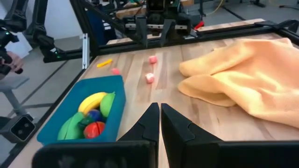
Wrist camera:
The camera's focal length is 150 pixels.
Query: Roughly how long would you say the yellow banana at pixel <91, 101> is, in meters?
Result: 0.077 meters
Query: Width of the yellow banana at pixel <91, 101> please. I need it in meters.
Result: 0.032 meters
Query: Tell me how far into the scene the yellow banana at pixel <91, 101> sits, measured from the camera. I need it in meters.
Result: 0.367 meters
